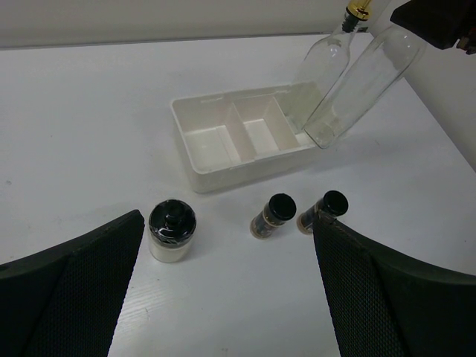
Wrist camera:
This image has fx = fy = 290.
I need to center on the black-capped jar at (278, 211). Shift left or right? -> right
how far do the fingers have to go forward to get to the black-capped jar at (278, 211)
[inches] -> 5.6 inches
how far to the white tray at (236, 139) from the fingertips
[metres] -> 0.408 metres
